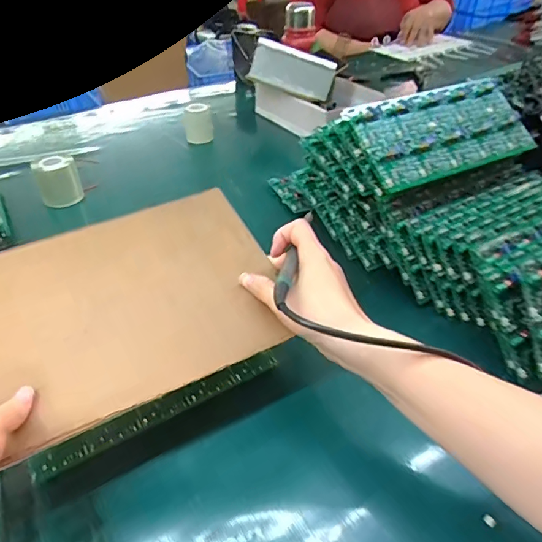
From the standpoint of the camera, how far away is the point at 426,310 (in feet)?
1.611

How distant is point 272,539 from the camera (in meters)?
0.309

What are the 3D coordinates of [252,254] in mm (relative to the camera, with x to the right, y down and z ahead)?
(-18, -16, 415)

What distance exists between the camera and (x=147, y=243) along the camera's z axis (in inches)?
15.78

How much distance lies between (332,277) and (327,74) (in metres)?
0.564

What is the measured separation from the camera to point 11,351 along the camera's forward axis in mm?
327

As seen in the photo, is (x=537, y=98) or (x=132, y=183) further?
(x=132, y=183)

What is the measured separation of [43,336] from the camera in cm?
33.8

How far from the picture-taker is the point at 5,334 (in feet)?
1.086

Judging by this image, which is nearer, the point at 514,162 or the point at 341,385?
the point at 341,385

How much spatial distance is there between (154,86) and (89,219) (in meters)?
1.298

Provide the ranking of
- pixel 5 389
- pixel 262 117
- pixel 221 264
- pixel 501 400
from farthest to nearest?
pixel 262 117, pixel 221 264, pixel 5 389, pixel 501 400

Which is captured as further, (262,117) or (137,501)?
(262,117)

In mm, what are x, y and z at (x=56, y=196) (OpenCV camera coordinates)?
(-322, -112, 646)

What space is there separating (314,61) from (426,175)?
42.9 centimetres

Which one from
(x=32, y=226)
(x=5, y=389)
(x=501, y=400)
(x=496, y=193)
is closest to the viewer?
(x=501, y=400)

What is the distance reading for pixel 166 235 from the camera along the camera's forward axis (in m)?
0.413

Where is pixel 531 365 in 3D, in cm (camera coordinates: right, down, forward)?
(23.6, 8.5, 40.2)

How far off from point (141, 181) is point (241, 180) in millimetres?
175

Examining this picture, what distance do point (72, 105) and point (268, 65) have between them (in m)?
1.571

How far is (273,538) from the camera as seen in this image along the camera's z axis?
1.015 ft

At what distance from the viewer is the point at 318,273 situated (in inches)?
13.77
